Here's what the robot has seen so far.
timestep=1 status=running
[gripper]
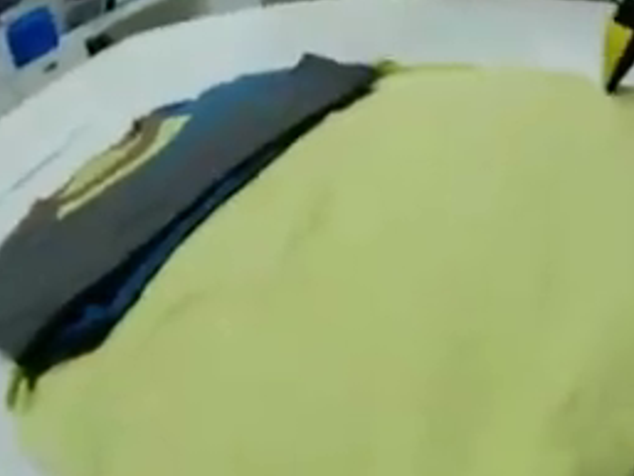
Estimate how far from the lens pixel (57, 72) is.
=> Approximately 219.2 cm.
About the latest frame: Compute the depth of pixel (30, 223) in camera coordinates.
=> Approximately 36.8 cm.
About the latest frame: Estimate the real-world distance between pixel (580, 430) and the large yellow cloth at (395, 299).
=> Approximately 8.9 cm.
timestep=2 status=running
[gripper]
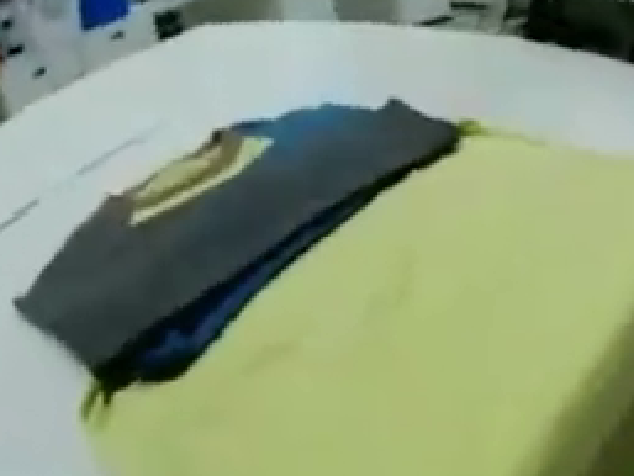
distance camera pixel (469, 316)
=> Approximately 22.5 cm.
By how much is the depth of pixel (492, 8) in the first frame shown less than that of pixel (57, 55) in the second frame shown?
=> 152.7 cm.
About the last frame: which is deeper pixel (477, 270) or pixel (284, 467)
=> Pixel (477, 270).
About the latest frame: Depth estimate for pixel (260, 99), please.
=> Approximately 57.0 cm.
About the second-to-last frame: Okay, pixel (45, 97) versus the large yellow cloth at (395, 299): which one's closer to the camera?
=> The large yellow cloth at (395, 299).
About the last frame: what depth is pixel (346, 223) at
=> Approximately 32.1 cm.
